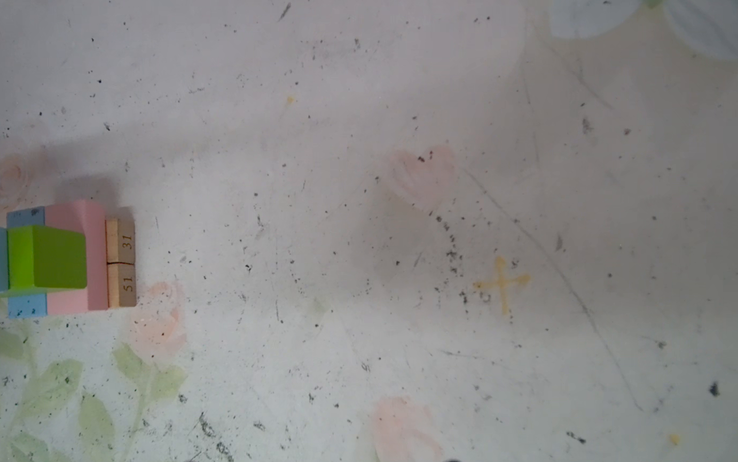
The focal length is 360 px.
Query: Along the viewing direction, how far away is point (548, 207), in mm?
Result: 193
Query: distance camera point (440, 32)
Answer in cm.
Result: 21.2
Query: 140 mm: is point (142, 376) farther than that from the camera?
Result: yes
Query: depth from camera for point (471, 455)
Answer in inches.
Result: 6.9
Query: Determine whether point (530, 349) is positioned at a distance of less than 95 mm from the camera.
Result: no
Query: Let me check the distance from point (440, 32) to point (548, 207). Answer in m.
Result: 0.103
